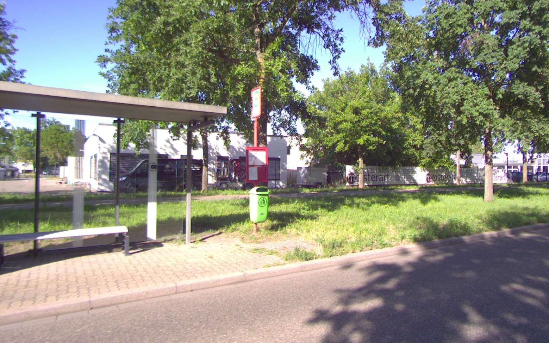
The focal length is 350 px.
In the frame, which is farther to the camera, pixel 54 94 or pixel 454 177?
pixel 454 177

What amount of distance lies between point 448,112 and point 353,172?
16.7 meters

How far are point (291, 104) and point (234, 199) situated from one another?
4.58 m

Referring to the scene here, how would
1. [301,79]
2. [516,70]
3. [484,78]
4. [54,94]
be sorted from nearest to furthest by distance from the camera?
[54,94] → [301,79] → [516,70] → [484,78]

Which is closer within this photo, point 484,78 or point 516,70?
point 516,70

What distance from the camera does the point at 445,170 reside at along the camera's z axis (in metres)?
35.7

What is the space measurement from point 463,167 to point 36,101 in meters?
40.1

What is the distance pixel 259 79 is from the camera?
879 centimetres

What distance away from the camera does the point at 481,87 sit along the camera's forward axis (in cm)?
1272

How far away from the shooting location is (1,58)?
1374 centimetres

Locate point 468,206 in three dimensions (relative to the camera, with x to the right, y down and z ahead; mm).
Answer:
(6577, 1126, 12011)

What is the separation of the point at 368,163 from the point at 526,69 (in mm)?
17991

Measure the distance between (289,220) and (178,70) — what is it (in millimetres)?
4348

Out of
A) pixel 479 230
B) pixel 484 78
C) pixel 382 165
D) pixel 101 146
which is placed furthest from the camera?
pixel 382 165

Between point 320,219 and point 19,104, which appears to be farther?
point 320,219

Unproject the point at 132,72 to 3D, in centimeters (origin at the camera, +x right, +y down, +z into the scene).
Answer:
(-341, -231, 821)

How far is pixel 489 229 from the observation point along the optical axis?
8773mm

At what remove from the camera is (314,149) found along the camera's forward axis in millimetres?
32191

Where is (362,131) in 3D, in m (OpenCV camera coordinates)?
(6.19, -2.73, 24.68)

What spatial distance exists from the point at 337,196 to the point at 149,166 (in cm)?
1022

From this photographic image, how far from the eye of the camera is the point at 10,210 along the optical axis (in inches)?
385

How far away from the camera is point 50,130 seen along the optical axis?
170 ft

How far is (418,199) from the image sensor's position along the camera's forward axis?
14661 millimetres
